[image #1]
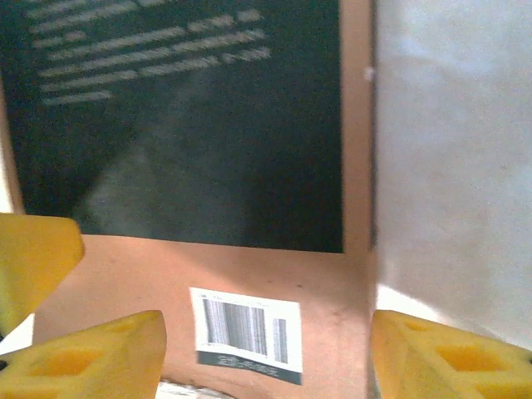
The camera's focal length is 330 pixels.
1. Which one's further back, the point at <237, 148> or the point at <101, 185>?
The point at <101, 185>
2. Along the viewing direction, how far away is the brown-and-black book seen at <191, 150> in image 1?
10.8 centimeters
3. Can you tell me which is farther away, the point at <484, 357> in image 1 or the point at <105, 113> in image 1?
The point at <105, 113> in image 1
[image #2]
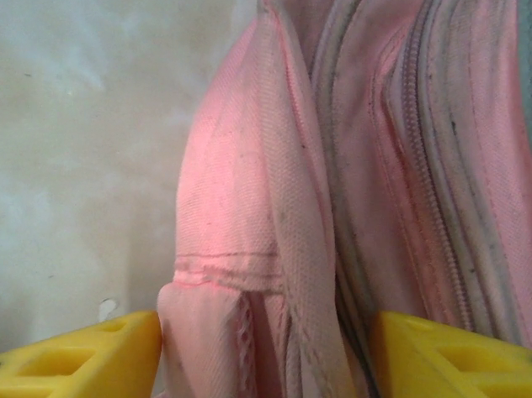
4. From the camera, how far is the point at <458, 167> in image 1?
9.2 centimeters
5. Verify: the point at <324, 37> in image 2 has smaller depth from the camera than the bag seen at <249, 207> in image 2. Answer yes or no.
No
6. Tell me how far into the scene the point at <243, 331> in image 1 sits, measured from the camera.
11.5 centimeters
